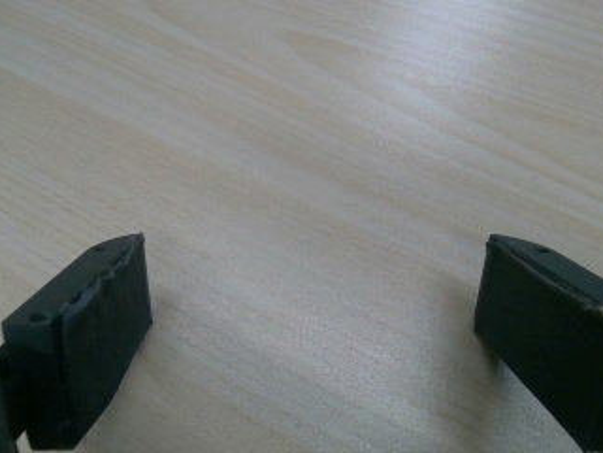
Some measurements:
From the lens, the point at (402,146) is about 13.4 centimetres away.
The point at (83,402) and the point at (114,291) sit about 1.8 centimetres from each other.
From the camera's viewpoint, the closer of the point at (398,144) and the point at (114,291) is the point at (114,291).
